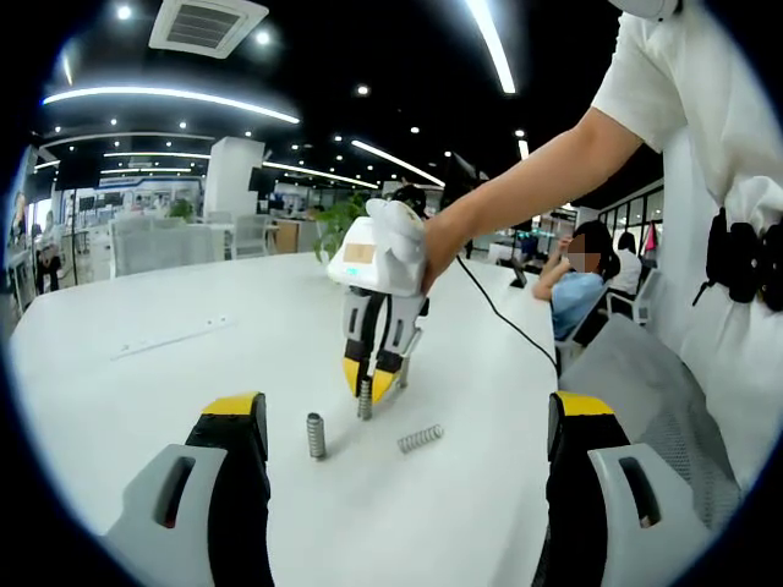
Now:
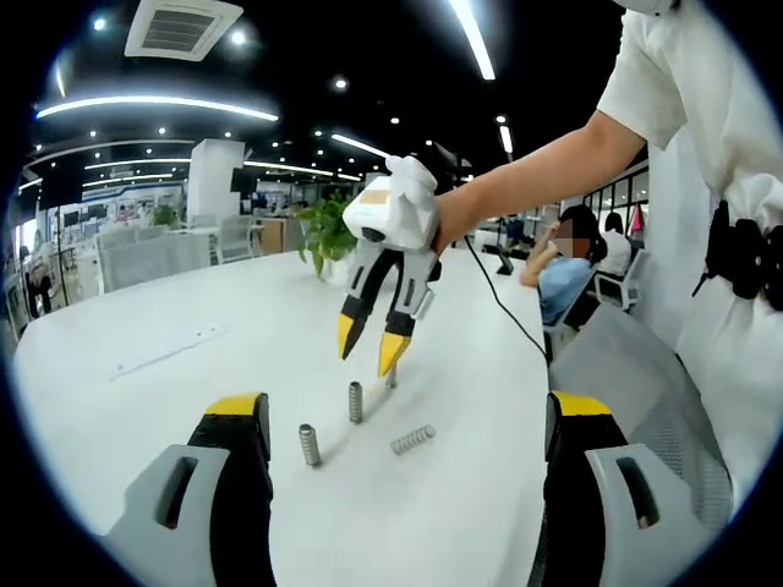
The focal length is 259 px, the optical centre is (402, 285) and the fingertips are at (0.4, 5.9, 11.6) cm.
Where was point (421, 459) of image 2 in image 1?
[427, 458]
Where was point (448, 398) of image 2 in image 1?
[456, 400]
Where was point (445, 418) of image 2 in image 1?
[453, 420]
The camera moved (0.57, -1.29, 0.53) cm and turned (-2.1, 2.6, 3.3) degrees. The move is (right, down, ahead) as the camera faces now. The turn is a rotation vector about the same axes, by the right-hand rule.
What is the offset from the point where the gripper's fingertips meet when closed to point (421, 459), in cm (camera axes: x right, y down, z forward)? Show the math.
Match in image 1: (427, 458)
Lens distortion: too large to triangulate
Depth: about 23.0 cm
Right of the camera: about 2.0 cm
Down from the camera: about 18.6 cm
From the fingertips = (right, down, depth) - fingertips = (2.0, 18.6, 23.0) - (0.4, 5.9, 11.6) = (1.6, 12.7, 11.4) cm
Is that point where the fingertips would close? no
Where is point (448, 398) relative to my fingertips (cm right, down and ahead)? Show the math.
Match in image 1: (456, 400)
Lens distortion: too large to triangulate
Depth: about 33.7 cm
Right of the camera: about 6.5 cm
Down from the camera: about 15.9 cm
From the fingertips = (right, down, depth) - fingertips = (6.5, 15.9, 33.7) - (0.4, 5.9, 11.6) = (6.1, 10.0, 22.1) cm
Is that point where the fingertips would close? no
